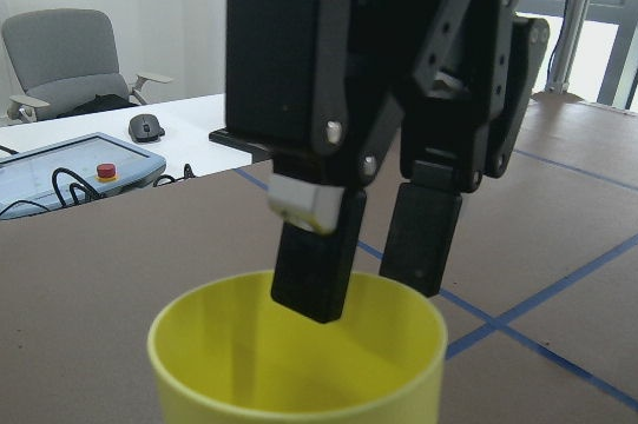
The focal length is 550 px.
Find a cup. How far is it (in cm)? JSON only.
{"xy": [295, 415], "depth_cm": 11.0}
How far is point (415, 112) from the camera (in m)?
0.220
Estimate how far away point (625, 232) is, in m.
0.598
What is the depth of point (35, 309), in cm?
45.4
